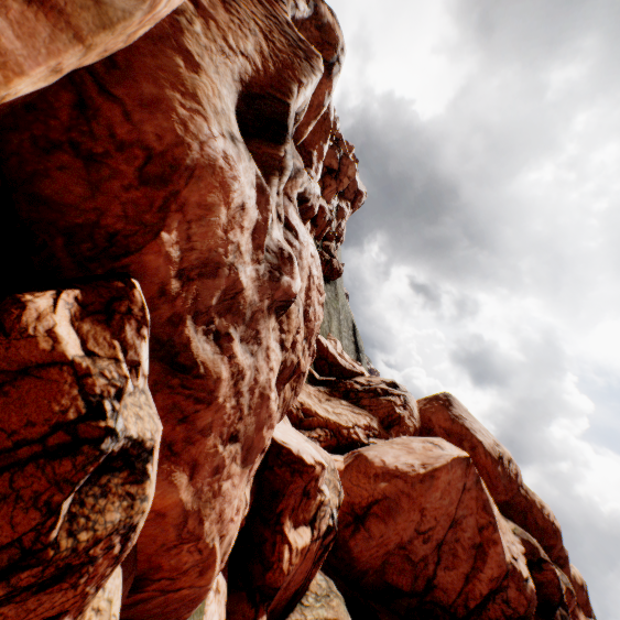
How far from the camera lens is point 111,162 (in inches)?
106

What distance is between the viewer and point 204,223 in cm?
343

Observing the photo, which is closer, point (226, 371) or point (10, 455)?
point (10, 455)

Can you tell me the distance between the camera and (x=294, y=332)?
681cm

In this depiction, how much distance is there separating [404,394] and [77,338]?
41.6m

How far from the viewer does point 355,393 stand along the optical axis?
1622 inches

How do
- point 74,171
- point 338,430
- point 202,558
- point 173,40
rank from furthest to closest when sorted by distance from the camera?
1. point 338,430
2. point 202,558
3. point 173,40
4. point 74,171

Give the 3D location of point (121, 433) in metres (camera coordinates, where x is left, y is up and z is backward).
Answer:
(1.41, -0.92, -2.77)

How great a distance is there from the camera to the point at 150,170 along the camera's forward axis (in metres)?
2.79

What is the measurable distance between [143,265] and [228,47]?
8.10 feet

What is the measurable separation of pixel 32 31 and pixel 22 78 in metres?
0.25

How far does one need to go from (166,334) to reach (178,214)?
1239 millimetres

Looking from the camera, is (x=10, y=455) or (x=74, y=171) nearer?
(x=10, y=455)

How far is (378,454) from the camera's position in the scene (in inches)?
1086

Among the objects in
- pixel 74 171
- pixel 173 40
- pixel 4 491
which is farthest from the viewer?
pixel 173 40

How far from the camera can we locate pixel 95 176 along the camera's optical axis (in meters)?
2.69

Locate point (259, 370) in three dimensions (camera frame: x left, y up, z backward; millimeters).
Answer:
(760, -910, -5438)

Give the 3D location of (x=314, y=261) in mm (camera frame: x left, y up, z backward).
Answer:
(-110, 1110, -7960)

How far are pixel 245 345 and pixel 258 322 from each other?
0.38 meters

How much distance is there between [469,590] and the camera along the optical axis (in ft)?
89.9

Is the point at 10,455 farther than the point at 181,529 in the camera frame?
No

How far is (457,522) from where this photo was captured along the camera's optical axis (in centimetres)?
2700

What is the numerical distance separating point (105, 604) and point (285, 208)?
5.69 m
